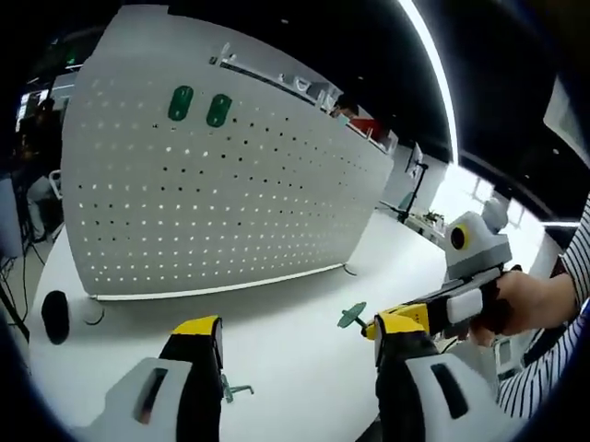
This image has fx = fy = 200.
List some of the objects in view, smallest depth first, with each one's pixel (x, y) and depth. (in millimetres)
1. black oval object: [457, 236]; 151 mm
2. white pegboard: [181, 173]; 215 mm

